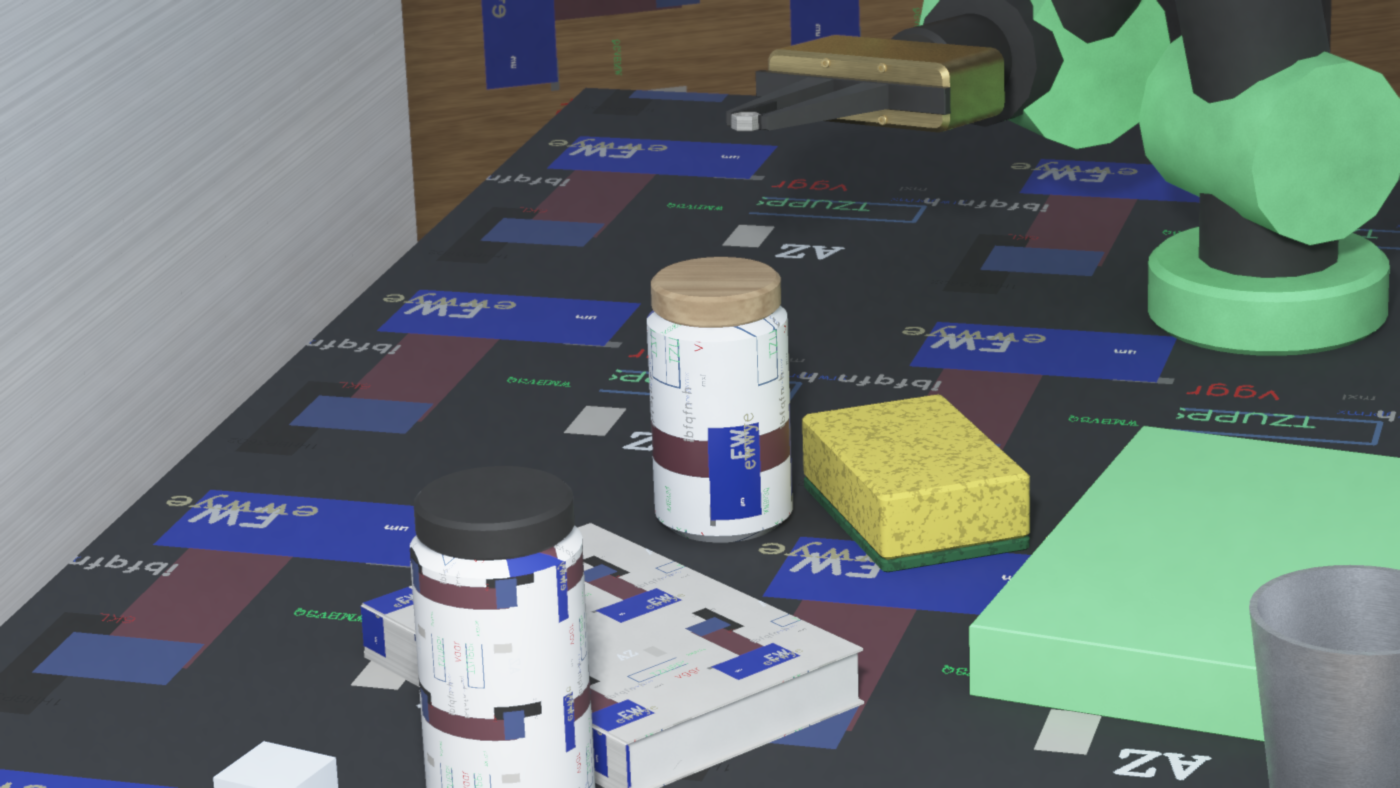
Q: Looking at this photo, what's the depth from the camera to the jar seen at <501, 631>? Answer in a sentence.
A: The camera sees the jar seen at <501, 631> at a depth of 4.4ft.
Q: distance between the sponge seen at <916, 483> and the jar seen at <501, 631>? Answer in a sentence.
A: The distance of the sponge seen at <916, 483> from the jar seen at <501, 631> is about 1.1ft.
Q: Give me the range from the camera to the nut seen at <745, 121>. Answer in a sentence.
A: In camera coordinates, the nut seen at <745, 121> has a depth of 5.7ft.
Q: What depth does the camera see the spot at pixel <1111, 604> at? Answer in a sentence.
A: The range from the camera to the spot at pixel <1111, 604> is 5.0ft.
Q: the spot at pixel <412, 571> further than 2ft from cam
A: Yep.
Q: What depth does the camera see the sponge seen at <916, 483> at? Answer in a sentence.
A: From the look of it, the sponge seen at <916, 483> is 5.3ft from the camera.
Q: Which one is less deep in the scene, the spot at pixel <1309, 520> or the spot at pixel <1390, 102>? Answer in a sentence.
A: Looking at the spot at pixel <1309, 520> and the spot at pixel <1390, 102>, what sits nearer the lens is the spot at pixel <1309, 520>.
